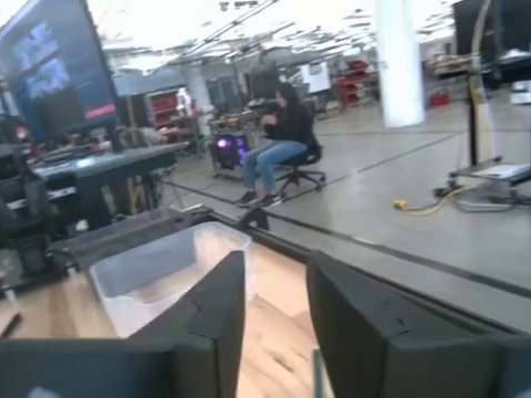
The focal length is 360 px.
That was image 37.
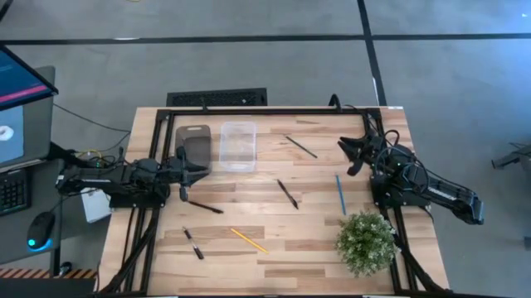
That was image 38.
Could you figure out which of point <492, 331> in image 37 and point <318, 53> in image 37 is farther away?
Point <318, 53> in image 37, by depth.

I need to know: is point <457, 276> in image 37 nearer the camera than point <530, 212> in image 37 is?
yes

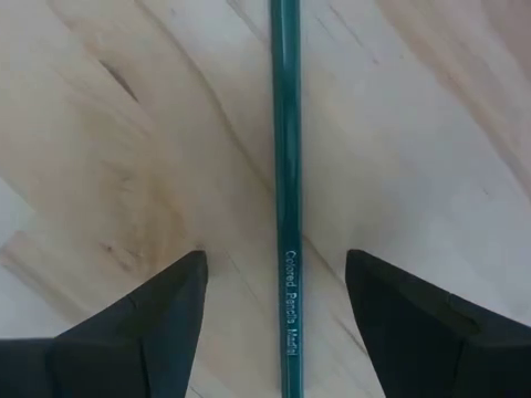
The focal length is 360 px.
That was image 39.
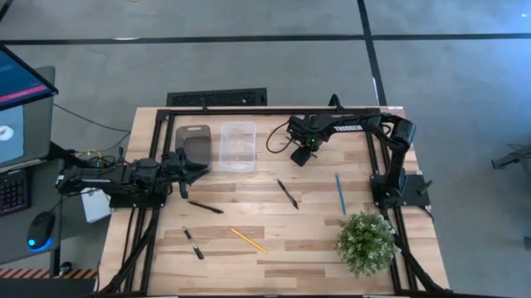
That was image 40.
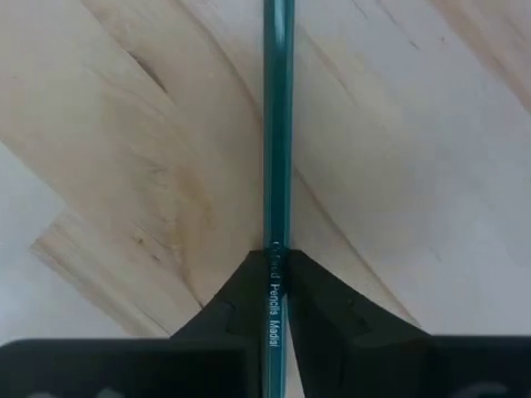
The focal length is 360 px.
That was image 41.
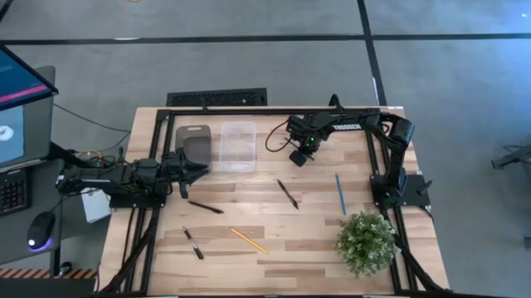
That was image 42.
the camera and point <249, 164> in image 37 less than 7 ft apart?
no

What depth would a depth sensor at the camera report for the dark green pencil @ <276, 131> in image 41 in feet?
Around 0.3 ft.

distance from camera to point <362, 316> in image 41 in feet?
0.2 ft, roughly.

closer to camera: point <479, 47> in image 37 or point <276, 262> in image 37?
Point <276, 262> in image 37, it seems.

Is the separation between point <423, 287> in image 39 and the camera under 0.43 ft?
yes

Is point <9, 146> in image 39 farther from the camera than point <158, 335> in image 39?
yes

